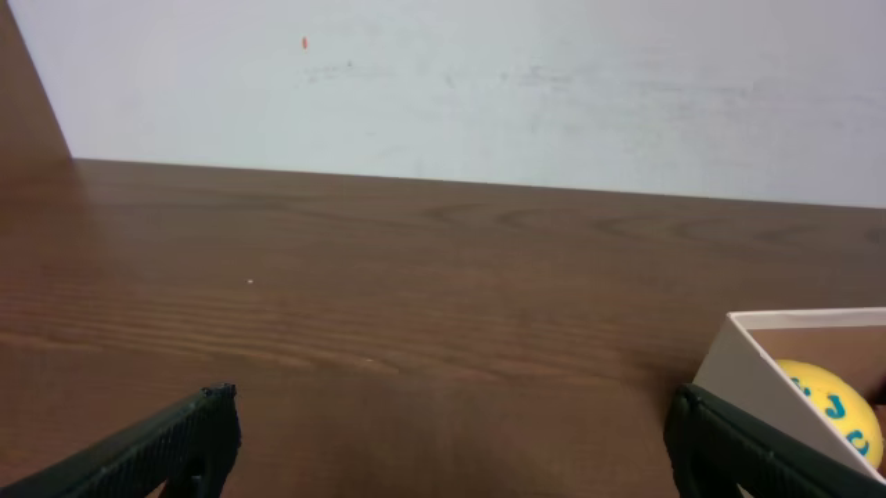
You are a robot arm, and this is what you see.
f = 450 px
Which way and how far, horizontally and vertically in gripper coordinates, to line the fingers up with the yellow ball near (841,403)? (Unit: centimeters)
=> right: 18.2, then down: 8.1
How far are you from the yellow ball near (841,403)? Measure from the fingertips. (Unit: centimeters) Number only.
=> 21.6
